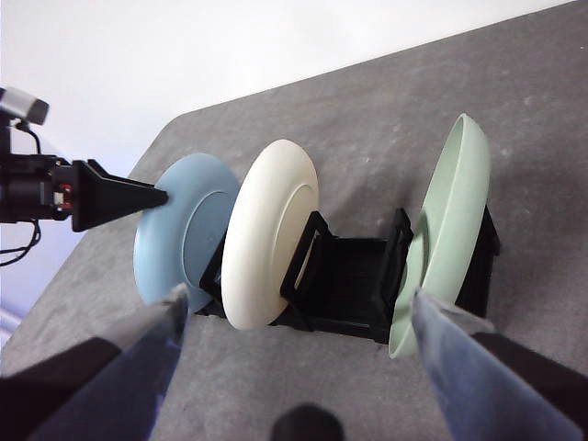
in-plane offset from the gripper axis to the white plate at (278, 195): Left by 0.8 inches, down by 1.6 inches
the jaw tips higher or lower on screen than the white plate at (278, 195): Lower
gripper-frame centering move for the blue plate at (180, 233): Left by 5.3 inches, down by 4.4 inches
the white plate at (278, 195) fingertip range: 9.3 inches
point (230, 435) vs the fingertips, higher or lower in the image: Lower
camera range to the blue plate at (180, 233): 18.3 inches
